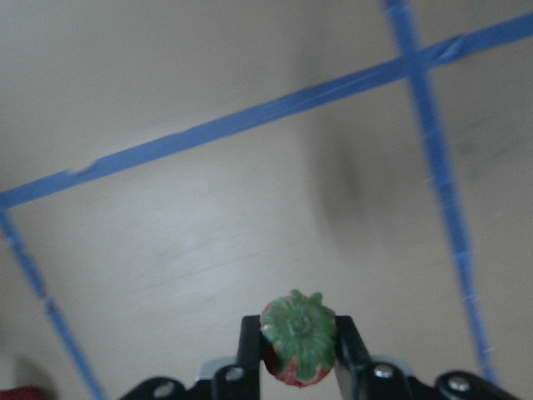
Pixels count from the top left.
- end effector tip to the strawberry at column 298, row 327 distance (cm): 2.9
